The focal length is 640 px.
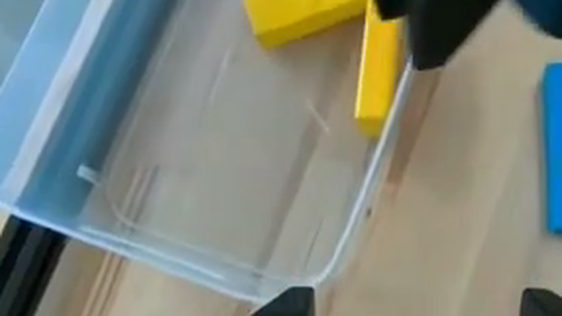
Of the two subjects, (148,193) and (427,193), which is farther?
(148,193)

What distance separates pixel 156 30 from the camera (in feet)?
1.086

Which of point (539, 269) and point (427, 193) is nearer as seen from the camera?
point (539, 269)

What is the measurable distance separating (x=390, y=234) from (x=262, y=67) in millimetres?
104

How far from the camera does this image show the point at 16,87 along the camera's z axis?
0.829ft

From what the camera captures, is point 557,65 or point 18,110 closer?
point 18,110

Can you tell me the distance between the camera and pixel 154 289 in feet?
0.987

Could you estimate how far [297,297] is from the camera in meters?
0.099

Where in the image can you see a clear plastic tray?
[61, 167]

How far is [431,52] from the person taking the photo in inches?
7.43

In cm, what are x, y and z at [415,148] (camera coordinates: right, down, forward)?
(6.3, -0.5, 29.3)

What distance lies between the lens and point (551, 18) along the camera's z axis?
0.294 feet

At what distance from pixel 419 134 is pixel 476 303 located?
3.24 inches

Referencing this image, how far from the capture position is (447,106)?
0.971 feet

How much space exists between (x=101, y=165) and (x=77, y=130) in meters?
0.023

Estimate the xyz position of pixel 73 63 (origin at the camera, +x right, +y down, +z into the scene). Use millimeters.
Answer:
(-86, -39, 287)

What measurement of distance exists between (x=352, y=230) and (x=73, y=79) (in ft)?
0.449

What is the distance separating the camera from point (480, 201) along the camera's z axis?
0.280m
